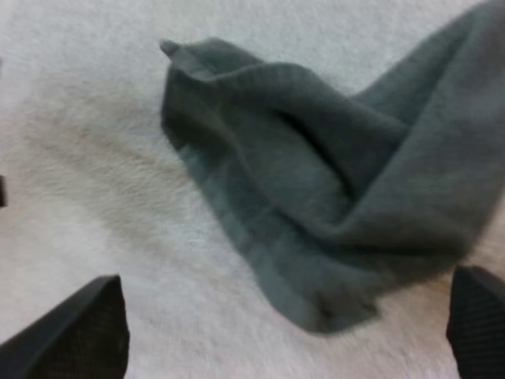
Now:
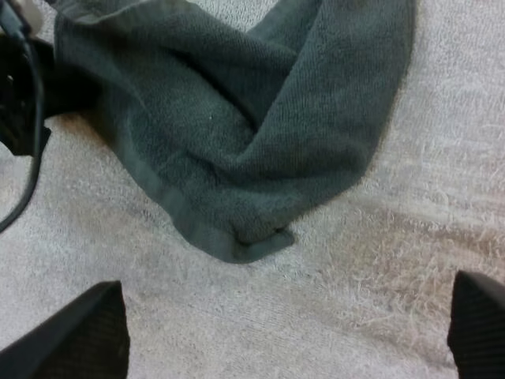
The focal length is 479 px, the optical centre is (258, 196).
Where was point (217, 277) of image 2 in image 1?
[293, 341]
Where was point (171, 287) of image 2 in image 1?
[245, 342]
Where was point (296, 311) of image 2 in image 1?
out of view
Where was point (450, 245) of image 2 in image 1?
out of view
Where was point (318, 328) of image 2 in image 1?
out of view
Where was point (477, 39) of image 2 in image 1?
out of view
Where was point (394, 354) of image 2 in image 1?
out of view
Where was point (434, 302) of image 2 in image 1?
out of view
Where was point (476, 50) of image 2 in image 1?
out of view
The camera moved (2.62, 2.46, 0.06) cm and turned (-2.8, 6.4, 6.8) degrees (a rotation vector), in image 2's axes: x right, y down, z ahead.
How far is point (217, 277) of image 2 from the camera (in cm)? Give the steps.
Match in image 1: (293, 341)
Lens distortion: small
Corrected for the turn = (293, 341) rotated by (2.8, -6.4, -6.8) degrees = (255, 313)
Parallax in x = 255 − 217 = 38 px
Pixels from centre = 255 − 258 = -3 px
Depth = (focal length × move right − pixels from centre × move ahead) ÷ parallax = (479 × 2.62 − (-3) × 0.06) ÷ 38 = (1254.98 − (-0.18)) ÷ 38 = 1255.16 ÷ 38 = 33.0 cm
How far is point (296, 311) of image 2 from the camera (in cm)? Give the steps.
Match in image 1: out of view, so can't triangulate
Depth ≈ 31.6 cm
